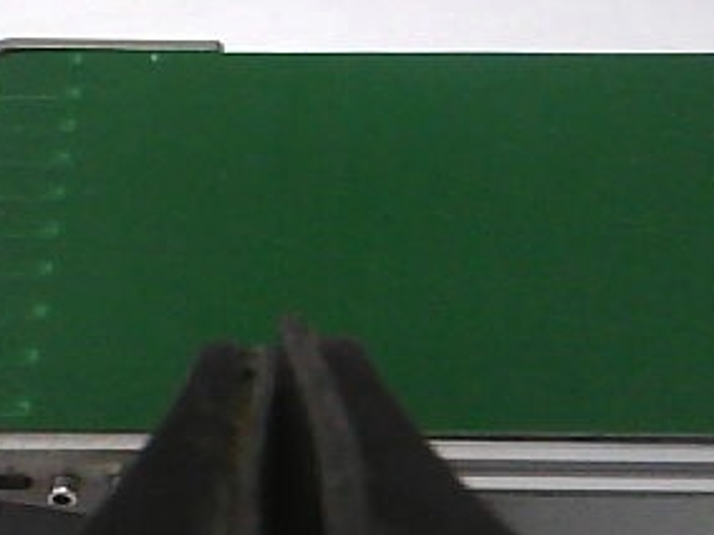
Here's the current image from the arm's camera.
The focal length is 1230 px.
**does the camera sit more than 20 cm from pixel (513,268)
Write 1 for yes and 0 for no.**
1

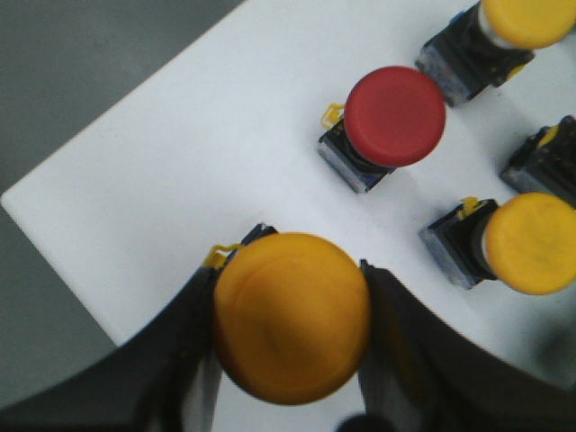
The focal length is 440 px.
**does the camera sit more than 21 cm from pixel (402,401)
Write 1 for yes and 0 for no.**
0

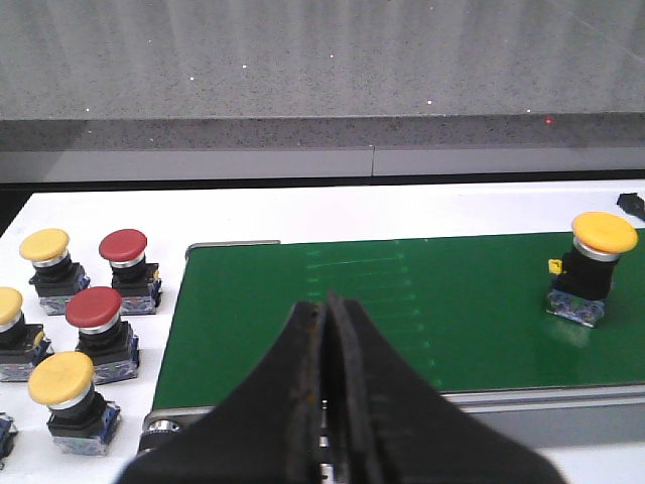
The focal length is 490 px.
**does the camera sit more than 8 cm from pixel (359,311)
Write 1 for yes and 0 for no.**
1

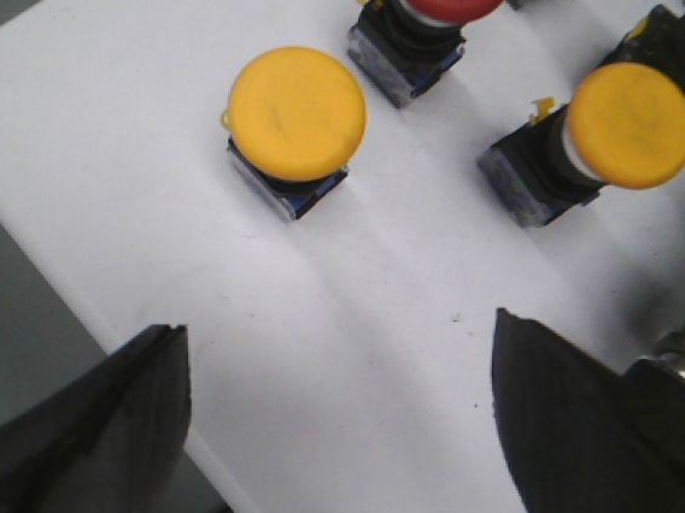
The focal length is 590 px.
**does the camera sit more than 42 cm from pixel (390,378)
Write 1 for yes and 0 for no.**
0

